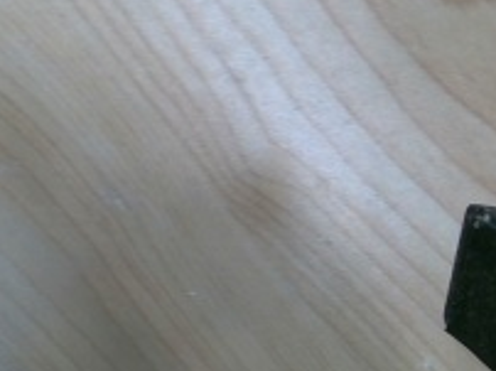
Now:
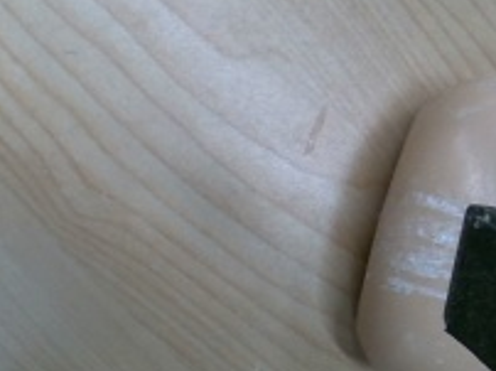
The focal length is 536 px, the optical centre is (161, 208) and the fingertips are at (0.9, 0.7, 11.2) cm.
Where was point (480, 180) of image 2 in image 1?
out of view
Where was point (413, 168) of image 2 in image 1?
out of view
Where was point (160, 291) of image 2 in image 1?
[335, 269]
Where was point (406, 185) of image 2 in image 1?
out of view
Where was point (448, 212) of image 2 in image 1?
out of view
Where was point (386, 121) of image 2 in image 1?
out of view
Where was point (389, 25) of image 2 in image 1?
out of view
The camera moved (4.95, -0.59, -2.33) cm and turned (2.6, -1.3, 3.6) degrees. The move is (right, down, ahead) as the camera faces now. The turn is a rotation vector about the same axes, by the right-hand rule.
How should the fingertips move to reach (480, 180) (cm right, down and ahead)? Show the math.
Same point in image 1: out of view, so can't triangulate
Depth ≈ 14.0 cm
Right of the camera = (x - centre x) * depth / focal length = (480 - 161) * 14.0 / 536 = 8.3 cm
Down from the camera = (y - centre y) * depth / focal length = (180 - 208) * 14.0 / 536 = -0.7 cm
Offset = (right, down, depth) - fingertips = (8.3, -0.7, 14.0) - (0.9, 0.7, 11.2) = (7.4, -1.4, 2.8) cm
Would closing now pinch that exact spot? no
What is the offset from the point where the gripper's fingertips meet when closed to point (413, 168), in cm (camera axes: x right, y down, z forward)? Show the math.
Same point in image 1: out of view, so can't triangulate
Depth ≈ 14.6 cm
Right of the camera = (x - centre x) * depth / focal length = (413 - 161) * 14.6 / 536 = 6.9 cm
Down from the camera = (y - centre y) * depth / focal length = (168 - 208) * 14.6 / 536 = -1.1 cm
Offset = (right, down, depth) - fingertips = (6.9, -1.1, 14.6) - (0.9, 0.7, 11.2) = (6.0, -1.8, 3.4) cm
Would closing now pinch that exact spot? no
